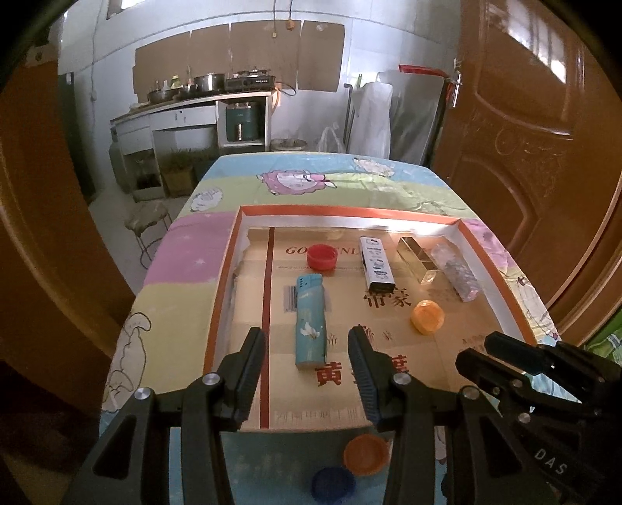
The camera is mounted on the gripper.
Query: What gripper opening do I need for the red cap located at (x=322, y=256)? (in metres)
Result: 0.029 metres.
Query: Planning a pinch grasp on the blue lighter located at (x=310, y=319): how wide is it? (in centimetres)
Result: 2.2 centimetres.
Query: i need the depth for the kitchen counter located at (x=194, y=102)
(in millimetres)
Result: 1075 millimetres.
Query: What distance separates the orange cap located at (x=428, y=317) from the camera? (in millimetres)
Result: 190 millimetres.
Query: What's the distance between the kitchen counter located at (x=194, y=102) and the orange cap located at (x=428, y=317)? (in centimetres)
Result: 161.7 centimetres.
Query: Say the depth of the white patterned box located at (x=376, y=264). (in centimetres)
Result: 22.7 centimetres.
